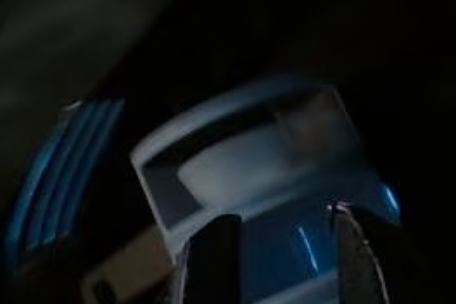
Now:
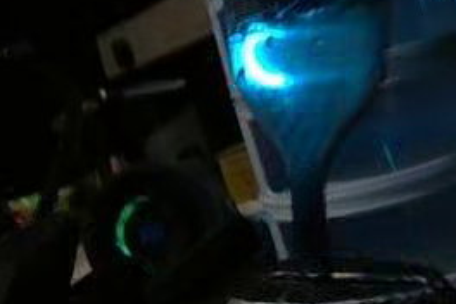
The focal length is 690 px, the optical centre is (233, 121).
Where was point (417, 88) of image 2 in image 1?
hidden
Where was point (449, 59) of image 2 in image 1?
hidden
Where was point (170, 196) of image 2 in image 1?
out of view
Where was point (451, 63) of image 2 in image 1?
hidden
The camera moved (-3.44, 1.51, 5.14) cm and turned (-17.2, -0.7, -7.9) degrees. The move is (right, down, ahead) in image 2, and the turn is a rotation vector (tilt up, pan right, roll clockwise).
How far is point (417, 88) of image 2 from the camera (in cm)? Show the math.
Same point in image 1: hidden, so can't triangulate
Depth ≈ 57.4 cm
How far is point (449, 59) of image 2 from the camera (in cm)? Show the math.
Same point in image 1: hidden, so can't triangulate
Depth ≈ 59.1 cm
